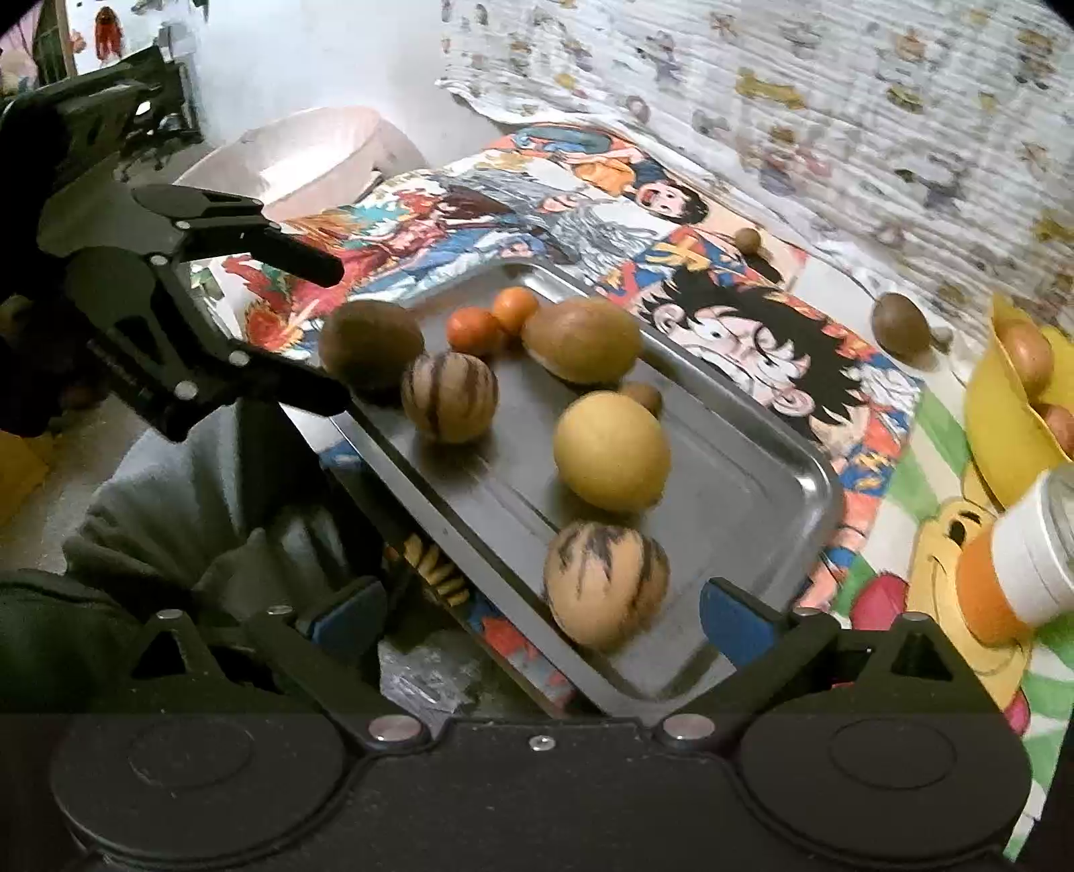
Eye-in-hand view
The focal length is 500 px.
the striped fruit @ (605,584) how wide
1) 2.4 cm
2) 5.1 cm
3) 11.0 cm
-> 2) 5.1 cm
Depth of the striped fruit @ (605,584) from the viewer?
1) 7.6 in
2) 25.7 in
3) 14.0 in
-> 1) 7.6 in
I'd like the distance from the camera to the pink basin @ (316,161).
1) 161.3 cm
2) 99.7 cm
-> 2) 99.7 cm
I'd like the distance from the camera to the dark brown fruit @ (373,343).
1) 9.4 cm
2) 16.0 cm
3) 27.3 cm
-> 3) 27.3 cm
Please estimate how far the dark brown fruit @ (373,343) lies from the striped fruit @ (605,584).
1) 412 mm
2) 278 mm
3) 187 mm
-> 3) 187 mm
